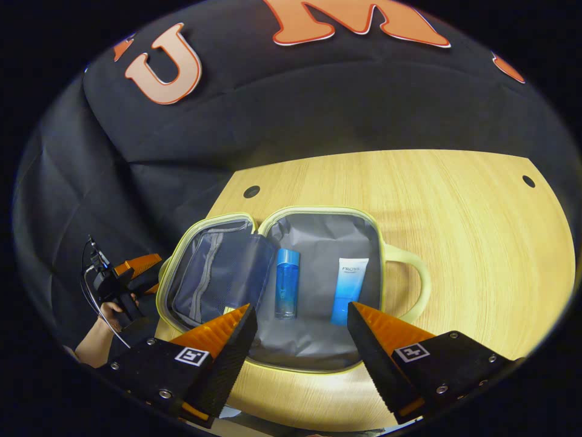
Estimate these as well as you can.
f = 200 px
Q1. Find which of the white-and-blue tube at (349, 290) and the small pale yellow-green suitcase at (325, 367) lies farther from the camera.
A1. white-and-blue tube

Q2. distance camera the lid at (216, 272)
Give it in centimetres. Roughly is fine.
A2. 37

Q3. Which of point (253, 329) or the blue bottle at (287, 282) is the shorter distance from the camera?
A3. point (253, 329)

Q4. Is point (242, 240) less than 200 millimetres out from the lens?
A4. no

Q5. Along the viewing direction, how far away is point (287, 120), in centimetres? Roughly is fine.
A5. 44

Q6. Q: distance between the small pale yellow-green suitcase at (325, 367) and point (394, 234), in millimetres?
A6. 292

